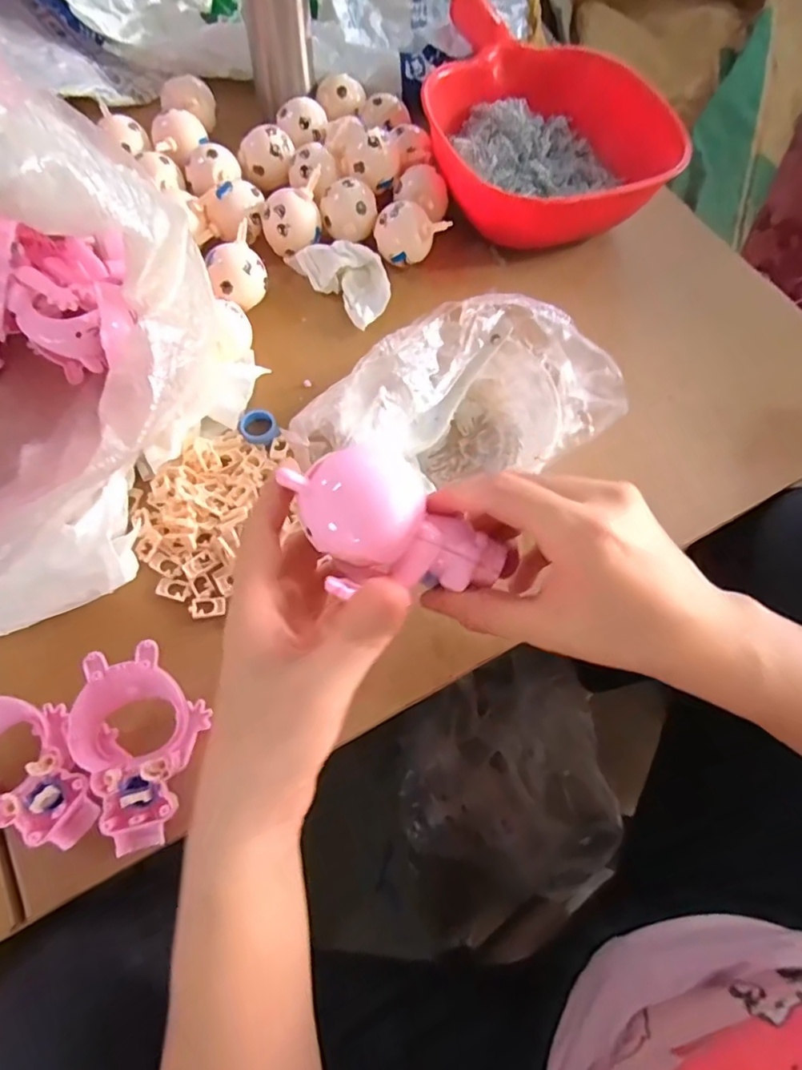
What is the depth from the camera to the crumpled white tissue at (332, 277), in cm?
46.3
